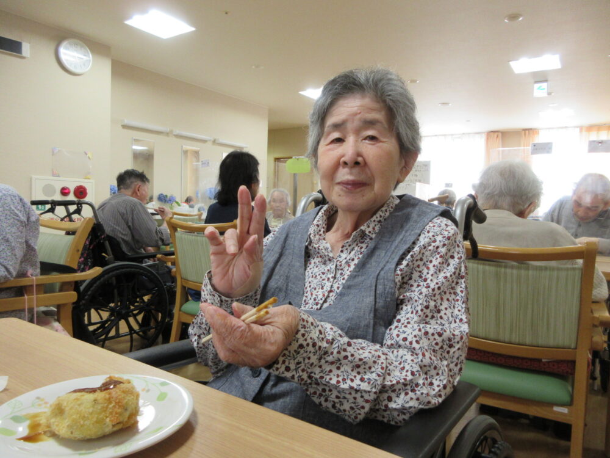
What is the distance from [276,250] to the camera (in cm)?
110

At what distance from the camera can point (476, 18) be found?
3967 mm

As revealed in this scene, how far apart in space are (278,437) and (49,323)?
1.51 meters

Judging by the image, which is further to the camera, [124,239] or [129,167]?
[129,167]

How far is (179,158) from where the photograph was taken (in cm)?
624

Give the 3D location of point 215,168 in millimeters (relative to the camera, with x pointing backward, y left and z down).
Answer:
(-6852, 1470, -999)

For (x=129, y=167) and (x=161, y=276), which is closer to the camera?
(x=161, y=276)

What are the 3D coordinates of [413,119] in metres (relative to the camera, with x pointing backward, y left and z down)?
(-1.08, -0.28, -0.28)

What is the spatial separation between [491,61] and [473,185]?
380 centimetres

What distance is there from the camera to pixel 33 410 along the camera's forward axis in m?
0.57

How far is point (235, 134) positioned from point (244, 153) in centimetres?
449

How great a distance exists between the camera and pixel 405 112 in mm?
1045

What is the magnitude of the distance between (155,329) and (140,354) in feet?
6.70

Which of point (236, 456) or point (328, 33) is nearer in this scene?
point (236, 456)

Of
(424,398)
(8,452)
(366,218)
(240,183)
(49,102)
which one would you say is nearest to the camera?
(8,452)

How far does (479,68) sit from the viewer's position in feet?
17.7

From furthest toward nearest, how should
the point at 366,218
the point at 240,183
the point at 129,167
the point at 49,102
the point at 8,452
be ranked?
the point at 129,167 > the point at 49,102 > the point at 240,183 > the point at 366,218 > the point at 8,452

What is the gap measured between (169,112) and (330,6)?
316 centimetres

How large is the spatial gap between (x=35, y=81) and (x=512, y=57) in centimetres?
529

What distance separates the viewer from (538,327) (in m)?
1.31

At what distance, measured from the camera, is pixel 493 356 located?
1447mm

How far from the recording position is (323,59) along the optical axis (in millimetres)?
5199

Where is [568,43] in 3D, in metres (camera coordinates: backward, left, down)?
(-4.56, -2.89, -2.03)
